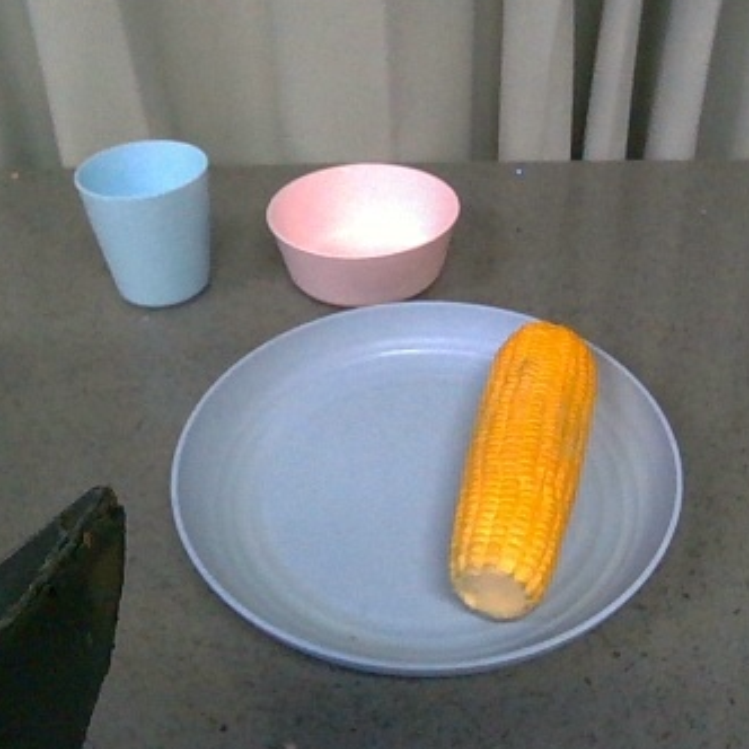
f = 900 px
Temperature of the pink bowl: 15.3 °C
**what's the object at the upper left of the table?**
a light blue cup

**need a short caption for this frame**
Tabletop with corn and pastel dishware

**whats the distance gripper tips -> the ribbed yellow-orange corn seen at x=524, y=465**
10.7 inches.

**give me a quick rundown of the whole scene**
A grey speckled tabletop holds a cup, a bowl and a large plate with an ear of corn on it. Pale curtains hang behind the table. A dark pointed piece, probably part of the gripper, pokes in at the lower left.

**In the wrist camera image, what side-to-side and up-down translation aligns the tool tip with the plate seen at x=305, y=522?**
Left: 2.3 inches, then down: 8.4 inches.

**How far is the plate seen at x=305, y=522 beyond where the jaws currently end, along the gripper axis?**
8.7 inches.

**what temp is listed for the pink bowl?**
15.3 °C

